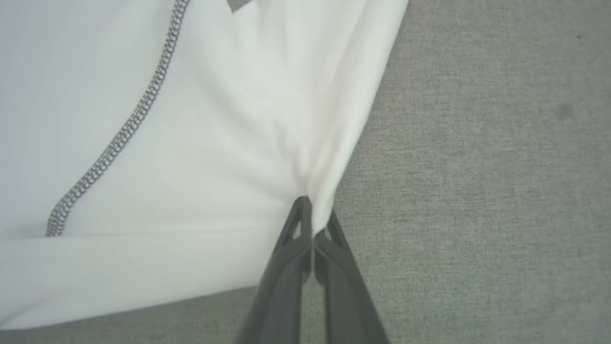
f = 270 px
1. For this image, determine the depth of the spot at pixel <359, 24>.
14 centimetres.
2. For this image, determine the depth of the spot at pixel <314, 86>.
14 centimetres.
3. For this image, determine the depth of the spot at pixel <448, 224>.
13 centimetres.
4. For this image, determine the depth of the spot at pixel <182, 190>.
14 centimetres.
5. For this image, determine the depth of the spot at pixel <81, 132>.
14 centimetres.
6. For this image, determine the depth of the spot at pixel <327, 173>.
12 centimetres.
